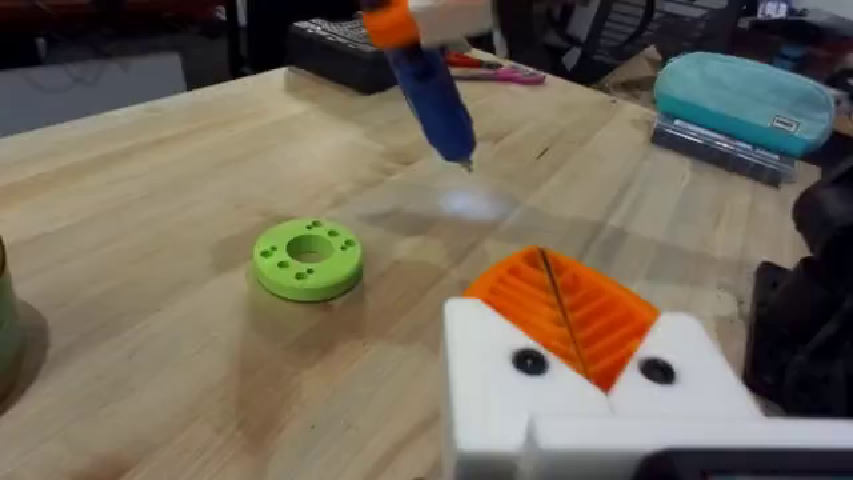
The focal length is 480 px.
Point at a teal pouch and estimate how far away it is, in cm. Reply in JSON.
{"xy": [744, 99], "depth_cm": 69.9}
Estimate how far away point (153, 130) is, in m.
0.551
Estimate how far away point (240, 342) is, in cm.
34.1
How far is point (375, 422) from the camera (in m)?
0.309
